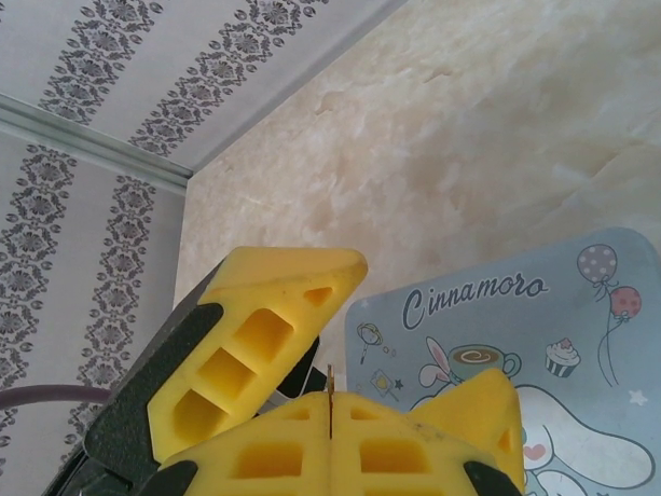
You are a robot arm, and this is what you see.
Q1. how far the spot at [371, 85] from the cartoon-printed tin lid at [546, 346]
I need it in centimetres. Roughly is fine.
A1. 34 centimeters.

Q2. Tell me the distance from the camera to the spot at [19, 275]. I need it in centimetres. Roughly is fine.
A2. 60 centimeters.

Q3. Which sits further from the lens, the spot at [277, 278] or the cartoon-printed tin lid at [546, 346]?
A3. The cartoon-printed tin lid at [546, 346].

Q4. State how much farther from the camera the spot at [496, 108] is than the spot at [396, 450]. I need it in centimetres. Roughly is fine.
A4. 26 centimeters.

Q5. Tell which is farther away: the spot at [11, 324] or the spot at [371, 85].
A5. The spot at [11, 324].

Q6. How far is the spot at [2, 248] from me, looking through this camera (centimetres)? Roughly is fine.
A6. 59 centimeters.

Q7. Estimate the real-world distance between the spot at [277, 278] and the spot at [396, 450]. I need it in centimetres. Roughly is fine.
A7. 4 centimeters.

Q8. What's the length of the vector from the spot at [2, 248] to the spot at [496, 108] (centimetres)? Roughly is fine.
A8. 65 centimeters.

